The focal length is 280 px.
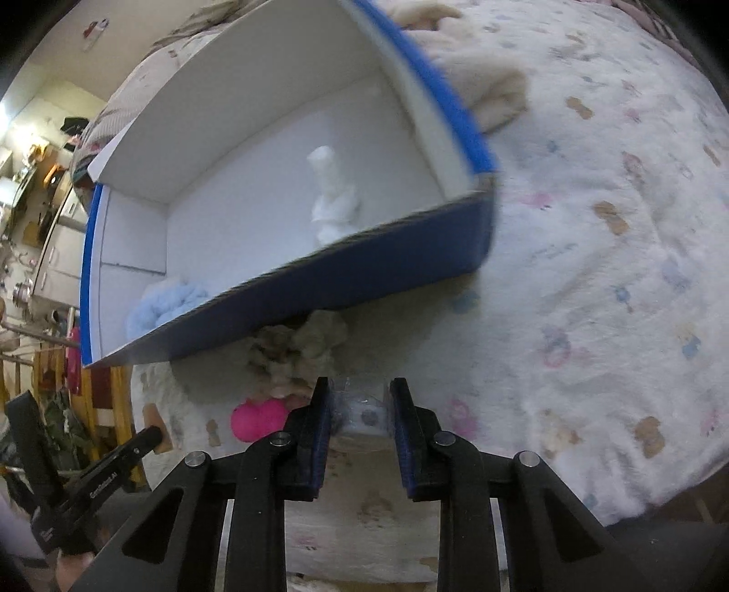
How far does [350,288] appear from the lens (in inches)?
4.79

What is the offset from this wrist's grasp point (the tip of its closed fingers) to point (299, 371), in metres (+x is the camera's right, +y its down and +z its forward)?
(-0.041, -0.001, 0.042)

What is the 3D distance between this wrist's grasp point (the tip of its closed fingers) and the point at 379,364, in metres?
0.048

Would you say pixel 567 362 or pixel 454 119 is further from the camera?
pixel 567 362

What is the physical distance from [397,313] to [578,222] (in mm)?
139

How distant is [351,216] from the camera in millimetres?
181

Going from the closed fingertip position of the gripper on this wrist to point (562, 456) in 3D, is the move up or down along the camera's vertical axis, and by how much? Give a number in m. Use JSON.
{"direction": "down", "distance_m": 0.044}

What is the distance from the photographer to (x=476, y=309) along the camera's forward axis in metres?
0.157

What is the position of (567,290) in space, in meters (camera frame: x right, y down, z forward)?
(0.122, -0.015, 0.134)

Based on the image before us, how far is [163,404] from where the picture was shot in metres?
0.270

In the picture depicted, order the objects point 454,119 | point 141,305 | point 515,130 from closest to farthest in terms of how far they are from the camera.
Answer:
point 454,119
point 515,130
point 141,305

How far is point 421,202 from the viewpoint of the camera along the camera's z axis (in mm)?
174

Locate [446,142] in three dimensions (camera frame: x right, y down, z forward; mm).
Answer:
(27, -56, 75)

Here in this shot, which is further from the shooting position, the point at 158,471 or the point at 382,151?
the point at 158,471

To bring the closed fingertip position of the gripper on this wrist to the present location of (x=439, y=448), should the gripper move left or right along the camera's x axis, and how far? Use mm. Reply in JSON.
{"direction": "right", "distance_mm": 21}

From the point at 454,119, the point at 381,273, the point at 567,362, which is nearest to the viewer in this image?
the point at 454,119

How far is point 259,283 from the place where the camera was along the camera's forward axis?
0.074 metres

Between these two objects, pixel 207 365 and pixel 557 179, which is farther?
pixel 207 365

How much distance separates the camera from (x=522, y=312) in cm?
14.5

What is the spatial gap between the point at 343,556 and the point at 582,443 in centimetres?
18.0

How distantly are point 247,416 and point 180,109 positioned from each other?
282 millimetres

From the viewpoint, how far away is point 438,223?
0.205ft

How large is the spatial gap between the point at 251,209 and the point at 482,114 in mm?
214

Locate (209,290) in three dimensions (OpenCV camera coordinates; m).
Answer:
(-0.151, -0.025, 0.247)

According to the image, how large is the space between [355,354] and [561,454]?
14.7 centimetres

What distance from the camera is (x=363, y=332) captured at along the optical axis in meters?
0.184

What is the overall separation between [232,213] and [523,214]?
25.3 centimetres
